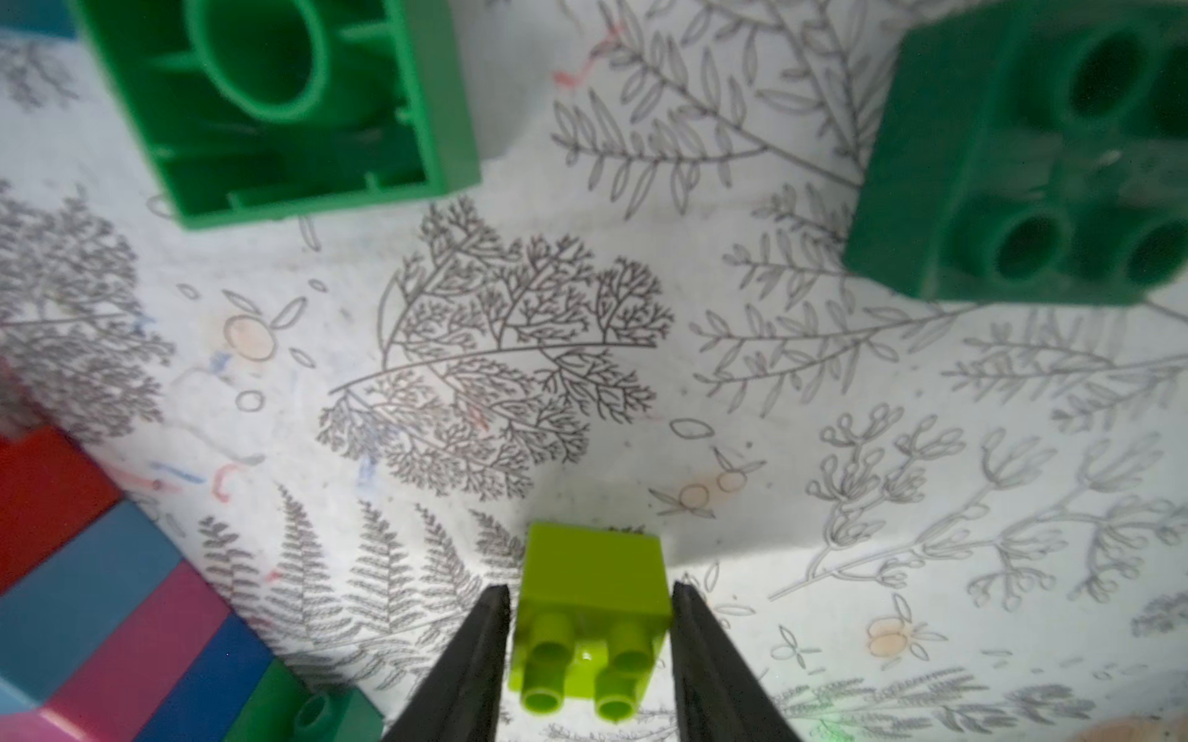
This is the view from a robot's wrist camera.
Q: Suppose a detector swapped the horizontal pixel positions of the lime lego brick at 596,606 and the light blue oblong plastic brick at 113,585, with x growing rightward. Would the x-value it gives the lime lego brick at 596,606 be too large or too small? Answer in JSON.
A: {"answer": "too small"}
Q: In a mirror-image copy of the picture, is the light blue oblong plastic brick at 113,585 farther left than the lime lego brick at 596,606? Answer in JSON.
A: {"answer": "no"}
